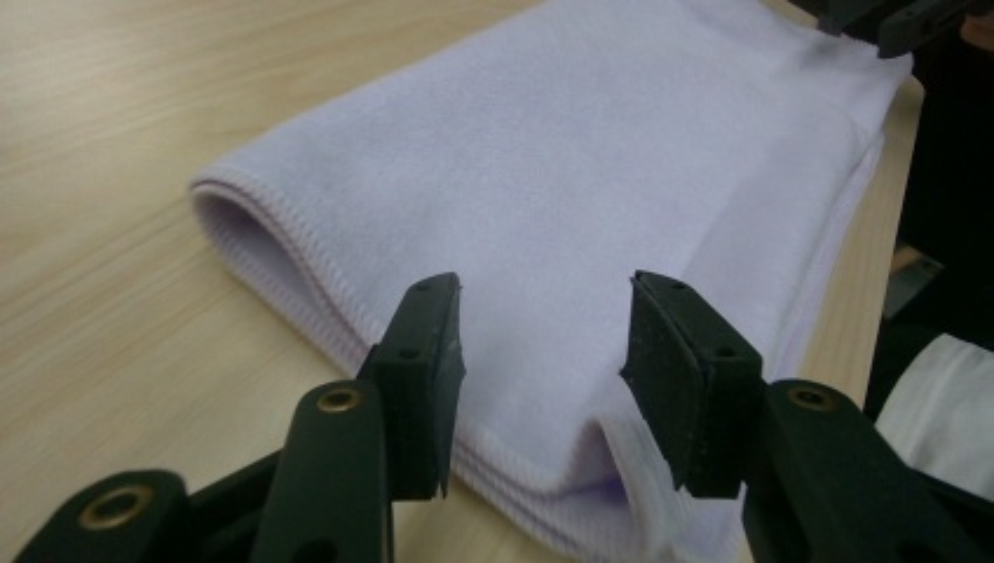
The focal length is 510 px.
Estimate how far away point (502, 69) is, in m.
0.23
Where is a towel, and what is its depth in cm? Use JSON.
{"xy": [552, 235], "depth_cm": 18.2}
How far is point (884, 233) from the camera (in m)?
0.27
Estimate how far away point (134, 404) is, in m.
0.13
